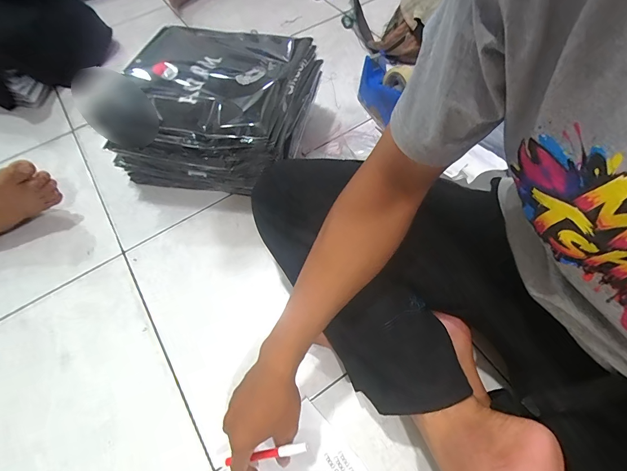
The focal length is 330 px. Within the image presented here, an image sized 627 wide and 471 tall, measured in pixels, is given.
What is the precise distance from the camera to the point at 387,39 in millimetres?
816

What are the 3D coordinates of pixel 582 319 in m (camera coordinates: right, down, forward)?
(0.242, 0.076, 0.301)

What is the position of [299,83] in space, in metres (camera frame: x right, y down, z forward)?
(-0.024, -0.263, 0.578)

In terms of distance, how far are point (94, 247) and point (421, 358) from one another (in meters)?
0.603

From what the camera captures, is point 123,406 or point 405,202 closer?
point 405,202

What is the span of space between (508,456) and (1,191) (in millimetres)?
830

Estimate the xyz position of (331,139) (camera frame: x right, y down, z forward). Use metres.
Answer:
(0.040, -0.210, 0.728)

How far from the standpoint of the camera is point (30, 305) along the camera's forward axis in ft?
1.915

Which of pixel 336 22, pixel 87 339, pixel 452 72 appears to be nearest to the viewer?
pixel 452 72

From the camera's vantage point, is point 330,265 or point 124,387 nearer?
point 330,265

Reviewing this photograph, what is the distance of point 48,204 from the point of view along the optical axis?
0.624 metres

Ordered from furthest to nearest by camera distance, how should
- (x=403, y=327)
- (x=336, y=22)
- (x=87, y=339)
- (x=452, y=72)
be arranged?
(x=336, y=22) → (x=87, y=339) → (x=403, y=327) → (x=452, y=72)

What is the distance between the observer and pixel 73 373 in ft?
1.674

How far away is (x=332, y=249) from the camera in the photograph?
1.152ft

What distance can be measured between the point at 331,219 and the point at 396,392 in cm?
21.4

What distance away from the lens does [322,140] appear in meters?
0.723

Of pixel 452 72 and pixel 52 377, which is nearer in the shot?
pixel 452 72

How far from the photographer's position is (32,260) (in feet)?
2.044

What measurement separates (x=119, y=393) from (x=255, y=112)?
0.467 m

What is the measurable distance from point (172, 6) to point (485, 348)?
47.70 inches

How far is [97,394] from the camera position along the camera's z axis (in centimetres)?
49.2

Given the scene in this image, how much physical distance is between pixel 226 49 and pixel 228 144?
229mm

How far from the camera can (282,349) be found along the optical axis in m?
0.365
